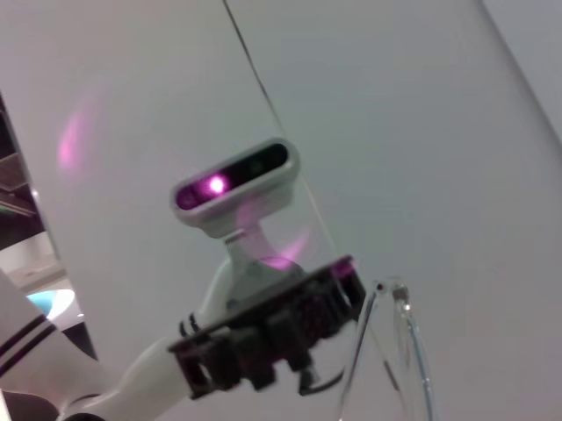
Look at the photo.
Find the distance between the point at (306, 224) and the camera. 81.3 centimeters
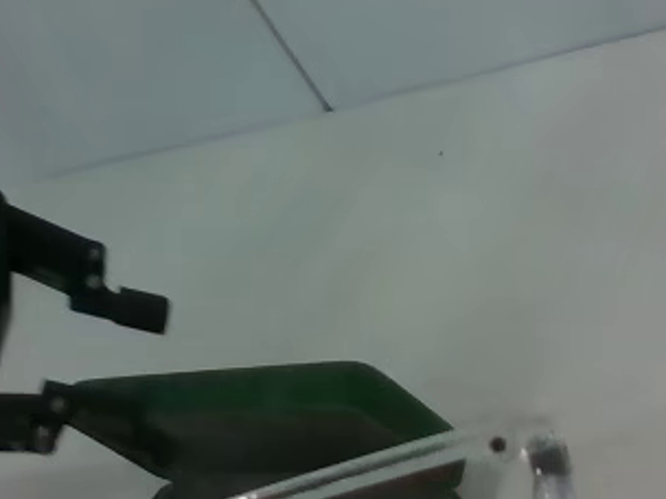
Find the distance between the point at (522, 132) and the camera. 65.0 centimeters
